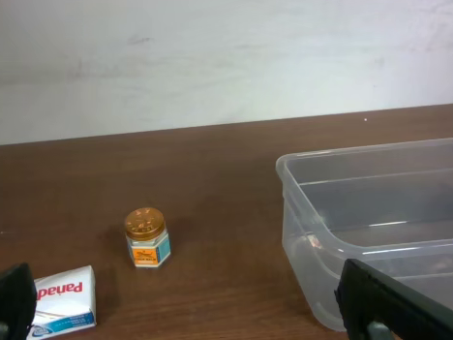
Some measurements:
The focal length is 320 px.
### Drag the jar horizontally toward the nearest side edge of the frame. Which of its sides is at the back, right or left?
right

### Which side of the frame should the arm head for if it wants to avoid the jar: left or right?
right

